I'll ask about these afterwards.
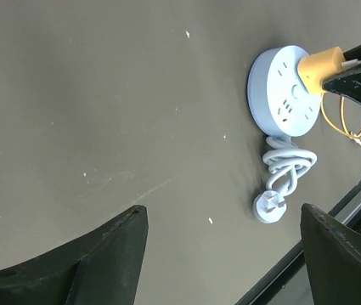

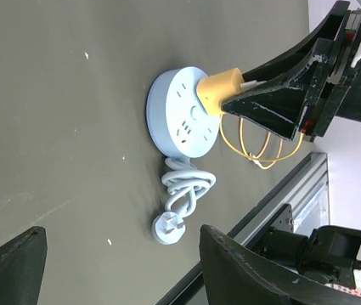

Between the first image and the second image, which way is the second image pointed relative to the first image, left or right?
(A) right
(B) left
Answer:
(A) right
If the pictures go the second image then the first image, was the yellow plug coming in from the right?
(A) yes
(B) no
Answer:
(B) no
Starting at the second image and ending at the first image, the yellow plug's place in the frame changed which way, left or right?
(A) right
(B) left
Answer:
(A) right
